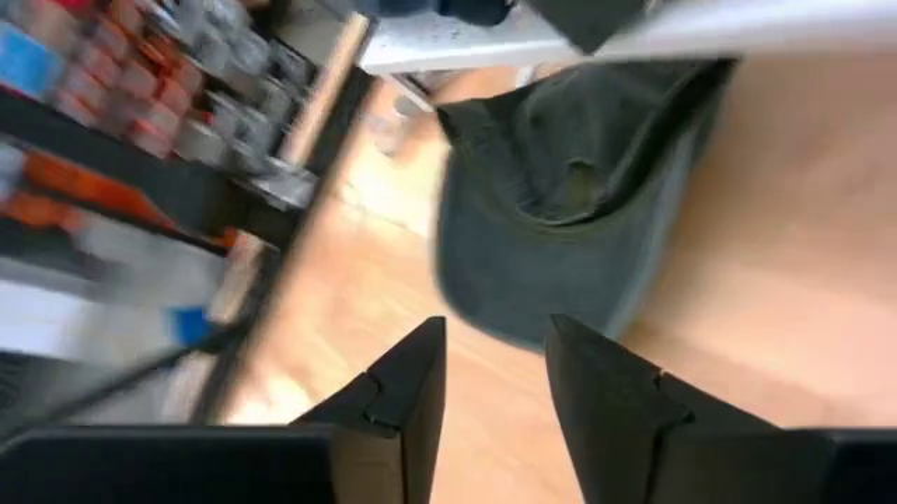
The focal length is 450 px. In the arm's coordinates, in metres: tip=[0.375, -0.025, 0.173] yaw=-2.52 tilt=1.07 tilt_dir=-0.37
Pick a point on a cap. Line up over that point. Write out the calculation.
Cap: at (575, 196)
Where the gripper would land: (721, 407)
Error right in the image ≈ -0.054 m
Error up in the image ≈ 0.144 m
Image right, in the arm's axes = (cos(yaw), sin(yaw)) = (cos(-2.52), sin(-2.52)) = (-0.813, -0.582)
Image up, in the arm's axes = (-sin(yaw), cos(yaw)) = (0.582, -0.813)
Move = error right * image right + error up * image up = -0.054 * (-0.813, -0.582) + 0.144 * (0.582, -0.813) = (0.128, -0.086) m
New position = tip + move = (0.375, -0.025) + (0.128, -0.086) = (0.503, -0.111) m
Distance to move = sqrt(0.128^2 + (-0.086)^2) = 0.154 m
Lined up already (within 0.02 m)? 0.154 >= 0.02, so no
